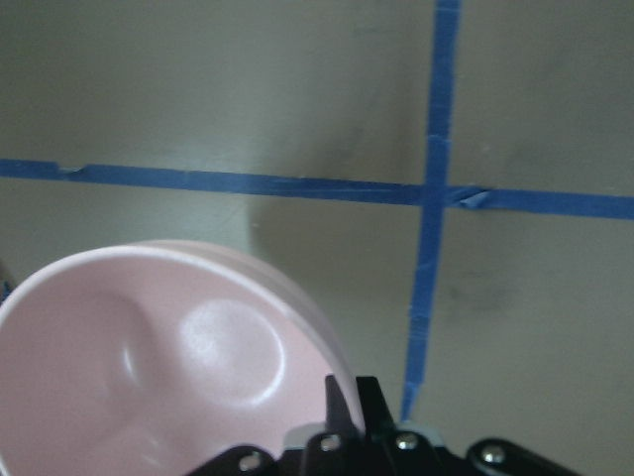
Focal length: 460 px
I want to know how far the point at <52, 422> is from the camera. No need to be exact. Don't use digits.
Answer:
Seventeen centimetres
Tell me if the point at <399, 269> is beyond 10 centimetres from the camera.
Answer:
Yep
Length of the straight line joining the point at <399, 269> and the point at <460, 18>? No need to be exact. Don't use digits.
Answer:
Eleven centimetres
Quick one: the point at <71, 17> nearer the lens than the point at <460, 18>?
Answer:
Nope
